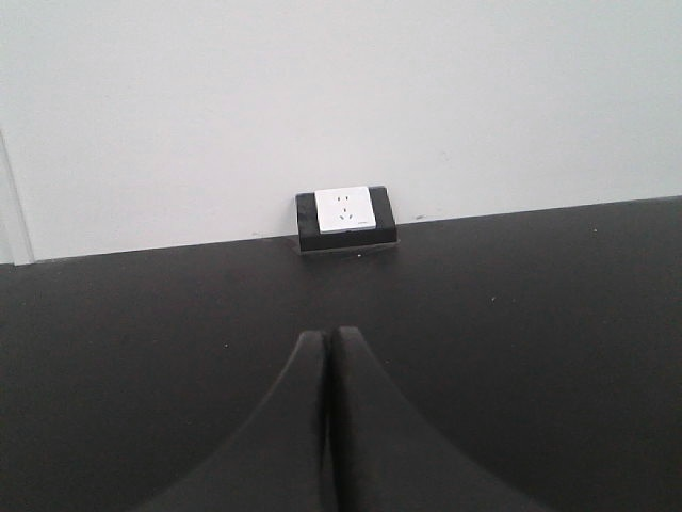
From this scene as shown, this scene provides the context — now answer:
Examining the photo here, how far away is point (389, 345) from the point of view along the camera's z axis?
0.514 meters

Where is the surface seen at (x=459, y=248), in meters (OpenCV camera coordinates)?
(0.183, 0.023, 0.748)

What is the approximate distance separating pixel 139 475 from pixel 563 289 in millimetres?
470

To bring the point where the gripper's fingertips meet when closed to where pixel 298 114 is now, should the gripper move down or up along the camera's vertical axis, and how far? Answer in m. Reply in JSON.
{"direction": "up", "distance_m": 0.210}

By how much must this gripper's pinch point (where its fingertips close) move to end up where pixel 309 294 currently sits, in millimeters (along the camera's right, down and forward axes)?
(-26, 46, 517)

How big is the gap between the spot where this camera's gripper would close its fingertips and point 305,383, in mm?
31

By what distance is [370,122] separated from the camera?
2.687 feet

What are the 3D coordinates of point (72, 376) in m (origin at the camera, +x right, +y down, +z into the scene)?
(-0.247, 0.138, 0.507)

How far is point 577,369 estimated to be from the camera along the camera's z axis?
0.452 metres

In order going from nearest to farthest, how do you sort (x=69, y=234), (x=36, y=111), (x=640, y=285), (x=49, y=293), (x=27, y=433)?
(x=27, y=433), (x=640, y=285), (x=49, y=293), (x=36, y=111), (x=69, y=234)

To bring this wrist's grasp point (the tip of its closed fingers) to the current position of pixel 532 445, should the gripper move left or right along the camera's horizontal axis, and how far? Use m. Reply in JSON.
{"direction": "right", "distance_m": 0.141}

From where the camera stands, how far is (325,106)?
80.4 centimetres

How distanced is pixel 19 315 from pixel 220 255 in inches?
10.58

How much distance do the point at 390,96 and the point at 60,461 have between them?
0.633 meters

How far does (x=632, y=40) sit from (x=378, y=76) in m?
0.393

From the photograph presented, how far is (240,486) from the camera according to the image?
62mm

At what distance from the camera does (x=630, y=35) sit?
0.808 m

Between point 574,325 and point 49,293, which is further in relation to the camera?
point 49,293

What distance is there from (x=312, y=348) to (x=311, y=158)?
2.422 ft

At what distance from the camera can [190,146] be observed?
805 mm

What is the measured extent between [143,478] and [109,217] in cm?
54.3

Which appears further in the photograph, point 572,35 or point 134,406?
point 572,35

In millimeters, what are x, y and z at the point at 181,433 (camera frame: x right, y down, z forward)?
(-117, 158, 415)

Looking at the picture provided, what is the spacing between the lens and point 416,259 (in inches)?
28.20

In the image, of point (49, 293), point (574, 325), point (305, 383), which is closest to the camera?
point (305, 383)

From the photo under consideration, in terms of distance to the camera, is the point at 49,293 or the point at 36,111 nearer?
the point at 49,293

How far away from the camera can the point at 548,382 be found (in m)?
0.439
